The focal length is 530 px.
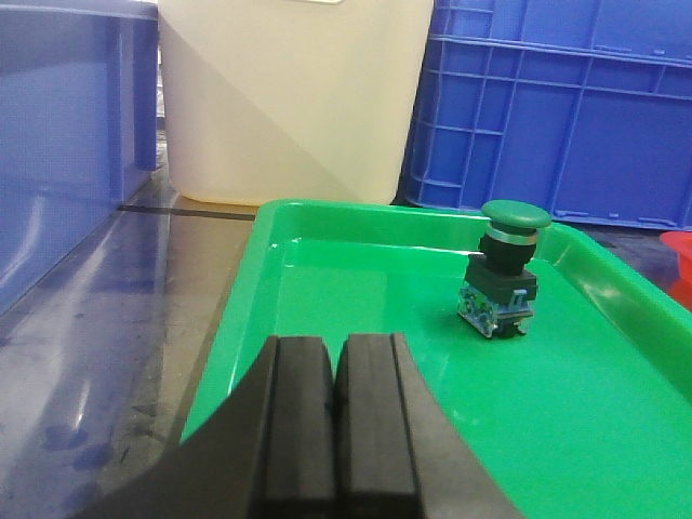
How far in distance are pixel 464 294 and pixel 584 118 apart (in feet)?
0.909

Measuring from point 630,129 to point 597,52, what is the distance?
0.083 metres

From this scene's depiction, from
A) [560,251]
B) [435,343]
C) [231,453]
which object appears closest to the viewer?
[231,453]

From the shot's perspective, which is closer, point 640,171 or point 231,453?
point 231,453

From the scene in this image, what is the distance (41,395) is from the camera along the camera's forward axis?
0.233 meters

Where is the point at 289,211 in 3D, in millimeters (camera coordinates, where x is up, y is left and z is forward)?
(21, 34, 421)

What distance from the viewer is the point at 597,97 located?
494 millimetres

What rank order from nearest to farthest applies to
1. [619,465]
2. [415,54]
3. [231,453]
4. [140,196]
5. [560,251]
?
[231,453] < [619,465] < [560,251] < [415,54] < [140,196]

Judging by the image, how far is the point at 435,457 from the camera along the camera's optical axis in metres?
0.073

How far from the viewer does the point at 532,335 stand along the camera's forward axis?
320 mm

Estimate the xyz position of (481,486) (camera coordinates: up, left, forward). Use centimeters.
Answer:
(-3.2, -1.9, 6.8)

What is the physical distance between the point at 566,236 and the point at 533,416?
8.38 inches

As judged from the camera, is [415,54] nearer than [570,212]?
Yes

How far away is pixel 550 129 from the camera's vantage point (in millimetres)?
504

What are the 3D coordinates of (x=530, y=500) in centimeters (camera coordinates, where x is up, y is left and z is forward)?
(-10.0, -7.6, 20.5)

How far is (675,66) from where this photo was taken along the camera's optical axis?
0.482 meters

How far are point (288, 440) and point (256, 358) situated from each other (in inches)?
0.94

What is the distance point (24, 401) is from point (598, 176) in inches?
19.95

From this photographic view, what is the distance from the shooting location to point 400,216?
43.2 cm

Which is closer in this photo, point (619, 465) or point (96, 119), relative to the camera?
point (619, 465)

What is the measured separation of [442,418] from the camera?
83 millimetres

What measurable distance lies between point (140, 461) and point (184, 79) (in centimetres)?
32.9

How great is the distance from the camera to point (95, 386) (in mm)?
242
